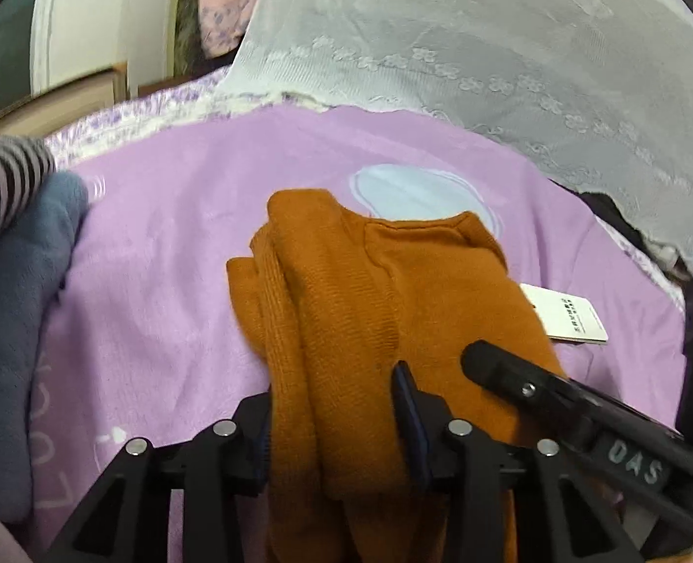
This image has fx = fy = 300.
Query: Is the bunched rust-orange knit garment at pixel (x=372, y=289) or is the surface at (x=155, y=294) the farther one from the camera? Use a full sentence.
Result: Looking at the bunched rust-orange knit garment at pixel (x=372, y=289) and the surface at (x=155, y=294), the one further back is the surface at (x=155, y=294).
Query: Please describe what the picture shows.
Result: A black robotic gripper is positioned at a bunched piece of clothing above a fabric-covered surface, with other textiles around it.
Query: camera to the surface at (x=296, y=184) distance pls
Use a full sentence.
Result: The z-distance from the camera to the surface at (x=296, y=184) is 26.2 centimetres.
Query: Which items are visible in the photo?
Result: A rust-orange garment, a black gripper, a white tag, purple fabric, blue-grey fabric, a striped item and a white lace-like cloth are visible.
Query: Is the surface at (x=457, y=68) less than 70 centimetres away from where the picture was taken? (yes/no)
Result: Yes.
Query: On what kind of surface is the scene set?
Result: A surface covered with purple fabric
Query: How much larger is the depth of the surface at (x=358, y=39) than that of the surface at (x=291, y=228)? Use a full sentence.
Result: In this image, the surface at (x=358, y=39) is behind the surface at (x=291, y=228) by roughly 37.4 centimetres.
